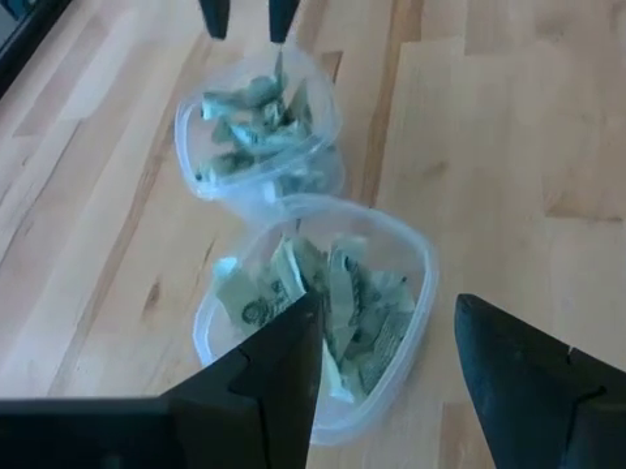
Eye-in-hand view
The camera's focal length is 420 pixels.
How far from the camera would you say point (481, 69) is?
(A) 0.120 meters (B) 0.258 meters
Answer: (B) 0.258 meters
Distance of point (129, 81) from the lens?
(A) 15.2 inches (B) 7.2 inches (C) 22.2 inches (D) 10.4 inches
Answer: (A) 15.2 inches
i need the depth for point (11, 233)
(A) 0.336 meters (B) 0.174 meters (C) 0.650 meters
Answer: (A) 0.336 meters
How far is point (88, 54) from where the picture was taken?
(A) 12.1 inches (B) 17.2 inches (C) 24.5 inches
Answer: (B) 17.2 inches
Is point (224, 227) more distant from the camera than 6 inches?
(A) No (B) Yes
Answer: (B) Yes
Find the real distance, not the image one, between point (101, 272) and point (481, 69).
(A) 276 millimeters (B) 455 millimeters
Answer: (A) 276 millimeters
